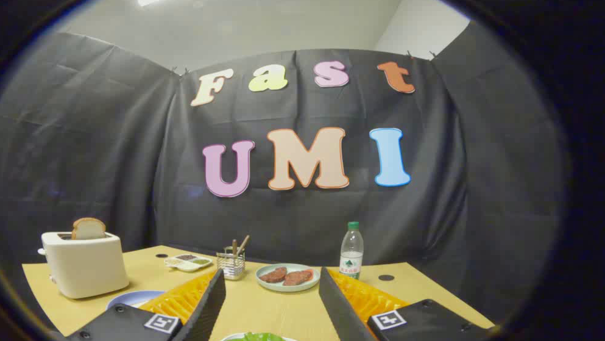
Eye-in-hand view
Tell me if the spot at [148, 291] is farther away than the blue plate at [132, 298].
yes
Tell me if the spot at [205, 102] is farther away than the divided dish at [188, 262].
yes
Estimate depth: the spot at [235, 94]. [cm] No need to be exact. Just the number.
115
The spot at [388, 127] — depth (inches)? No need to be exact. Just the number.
38
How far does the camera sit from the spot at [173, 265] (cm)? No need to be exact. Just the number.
55
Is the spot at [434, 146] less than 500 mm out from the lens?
no
